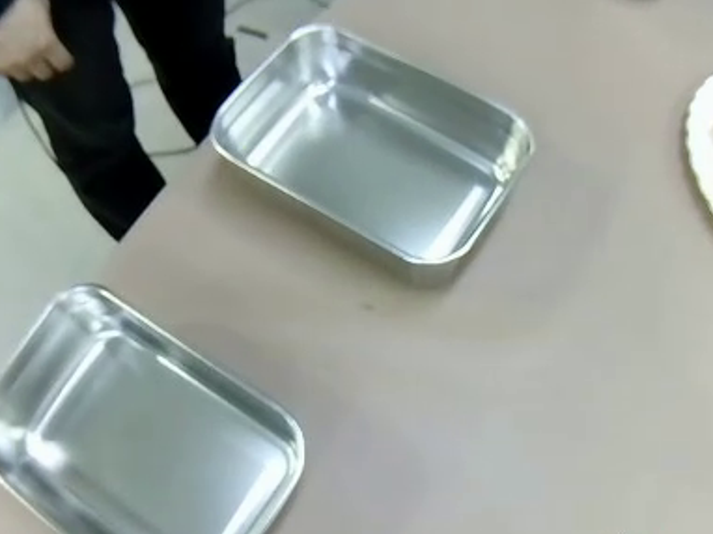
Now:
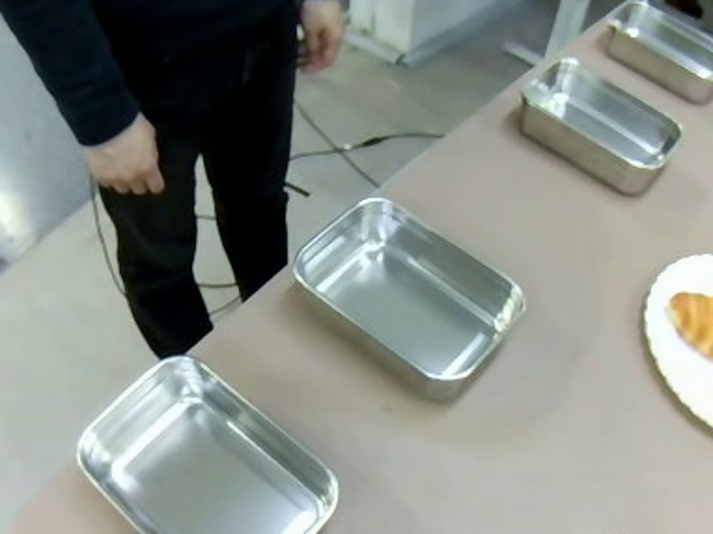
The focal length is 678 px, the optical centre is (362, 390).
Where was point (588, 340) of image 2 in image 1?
[619, 181]
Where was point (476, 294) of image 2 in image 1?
[466, 134]
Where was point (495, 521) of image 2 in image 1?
[523, 441]
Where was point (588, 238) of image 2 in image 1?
[601, 48]
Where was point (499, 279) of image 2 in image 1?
[493, 112]
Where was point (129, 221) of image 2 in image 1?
[48, 107]
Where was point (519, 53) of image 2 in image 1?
out of view
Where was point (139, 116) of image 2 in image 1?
out of view
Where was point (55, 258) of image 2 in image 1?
[3, 158]
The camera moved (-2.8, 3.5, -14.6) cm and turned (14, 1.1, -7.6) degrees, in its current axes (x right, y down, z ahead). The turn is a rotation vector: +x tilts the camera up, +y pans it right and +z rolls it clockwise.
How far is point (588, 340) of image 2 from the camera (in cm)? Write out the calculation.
Match in image 1: (619, 181)
Lens distortion: too large to triangulate
Depth ≈ 62.1 cm
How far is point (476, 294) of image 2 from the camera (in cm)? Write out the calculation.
Match in image 1: (466, 134)
Lens distortion: too large to triangulate
Depth ≈ 60.9 cm
